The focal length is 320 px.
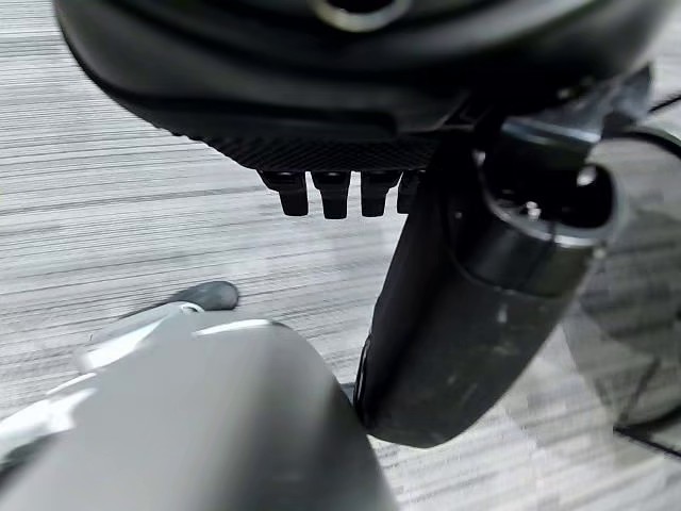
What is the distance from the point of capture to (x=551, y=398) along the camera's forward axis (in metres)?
0.729

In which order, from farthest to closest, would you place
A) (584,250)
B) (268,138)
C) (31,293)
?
(31,293) → (268,138) → (584,250)

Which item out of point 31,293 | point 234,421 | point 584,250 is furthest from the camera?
point 31,293

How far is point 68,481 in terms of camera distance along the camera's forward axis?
0.066 metres

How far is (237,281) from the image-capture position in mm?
592

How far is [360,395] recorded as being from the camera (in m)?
0.087

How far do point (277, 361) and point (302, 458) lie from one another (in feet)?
0.149

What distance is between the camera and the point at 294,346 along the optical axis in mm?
127

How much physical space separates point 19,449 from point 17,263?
23.04 inches

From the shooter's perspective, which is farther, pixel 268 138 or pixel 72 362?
pixel 72 362

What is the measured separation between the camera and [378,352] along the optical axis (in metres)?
0.072

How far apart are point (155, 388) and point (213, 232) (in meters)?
0.533

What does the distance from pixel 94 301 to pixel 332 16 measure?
677mm

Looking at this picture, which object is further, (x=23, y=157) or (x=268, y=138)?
(x=23, y=157)

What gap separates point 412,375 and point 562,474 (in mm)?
919

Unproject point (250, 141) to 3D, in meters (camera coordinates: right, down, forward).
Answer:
(-0.023, -0.028, 0.071)

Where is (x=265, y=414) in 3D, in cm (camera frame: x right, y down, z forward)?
(-2.7, 4.3, 9.6)

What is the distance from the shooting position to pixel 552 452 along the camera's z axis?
726mm

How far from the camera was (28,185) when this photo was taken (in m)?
0.530

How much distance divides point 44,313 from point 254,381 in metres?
0.637

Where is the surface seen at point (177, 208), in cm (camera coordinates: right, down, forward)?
(-32.2, -10.9, 57.9)

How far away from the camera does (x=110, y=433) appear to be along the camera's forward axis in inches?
3.27
